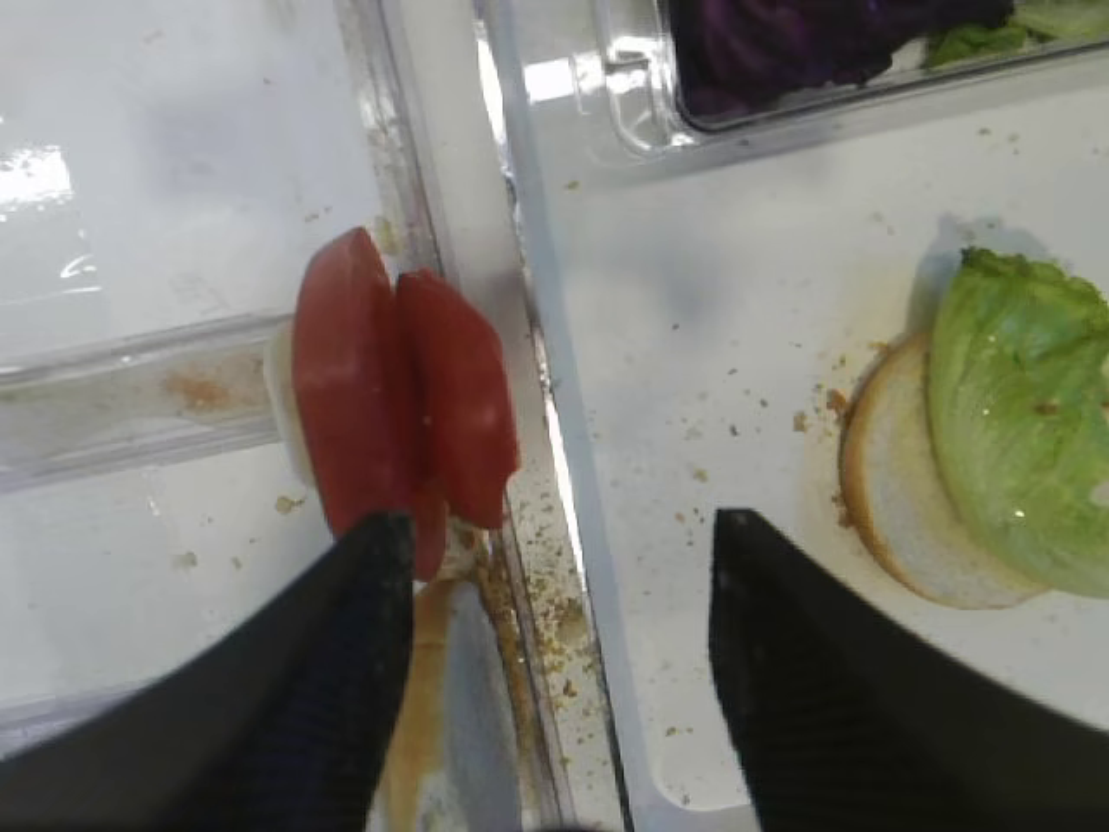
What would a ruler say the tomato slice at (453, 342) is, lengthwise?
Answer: About 0.056 m
